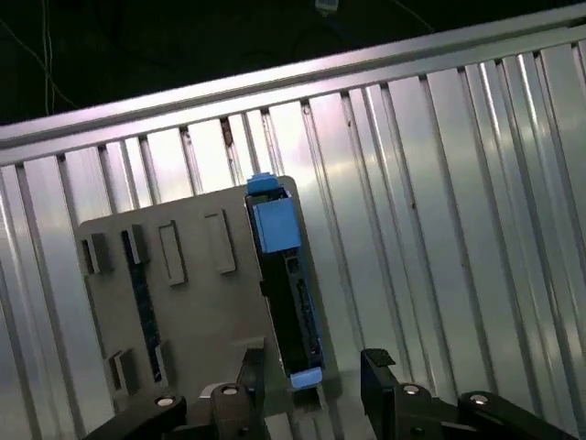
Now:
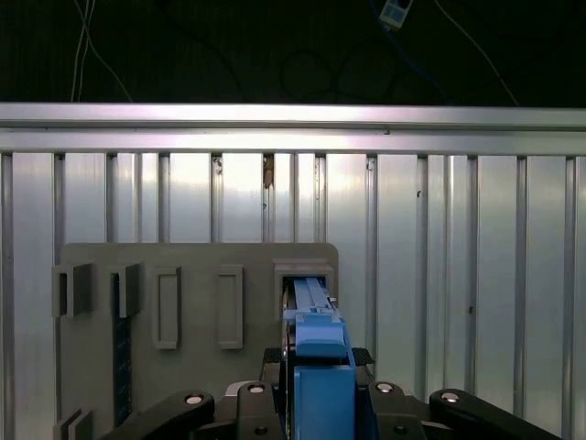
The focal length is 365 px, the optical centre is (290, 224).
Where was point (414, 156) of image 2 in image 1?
[337, 94]
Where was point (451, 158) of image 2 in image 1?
[367, 89]
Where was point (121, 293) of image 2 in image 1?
[132, 245]
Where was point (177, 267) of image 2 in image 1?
[171, 219]
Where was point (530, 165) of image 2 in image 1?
[430, 80]
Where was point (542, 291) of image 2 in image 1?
[464, 178]
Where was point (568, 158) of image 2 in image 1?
[459, 69]
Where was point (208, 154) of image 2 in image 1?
[177, 129]
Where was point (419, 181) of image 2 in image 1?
[348, 114]
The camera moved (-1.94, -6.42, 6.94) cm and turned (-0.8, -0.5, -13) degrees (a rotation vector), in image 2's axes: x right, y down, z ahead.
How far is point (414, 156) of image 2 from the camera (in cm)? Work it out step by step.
Match in image 1: (337, 94)
Lens distortion: small
Corrected for the turn = (337, 94) rotated by (0.8, 0.5, 13) degrees = (369, 102)
Disparity in y = 102 - 156 = -54 px
Pixels from centre = 102 - 224 = -122 px
Depth = (focal length * move down - pixels from centre * move ahead) / disparity = (365 * (-6.42) - (-122) * 6.94) / (-54) = (-2343.3 - (-846.68)) / (-54) = -1496.62 / (-54) = 27.7 cm
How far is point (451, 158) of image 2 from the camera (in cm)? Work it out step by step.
Match in image 1: (367, 89)
Lens distortion: small
Corrected for the turn = (367, 89) rotated by (0.8, 0.5, 13) degrees = (400, 104)
Disparity in y = 104 - 158 = -54 px
Pixels from centre = 104 - 224 = -120 px
Depth = (focal length * move down - pixels from centre * move ahead) / disparity = (365 * (-6.42) - (-120) * 6.94) / (-54) = (-2343.3 - (-832.8)) / (-54) = -1510.5 / (-54) = 28.0 cm
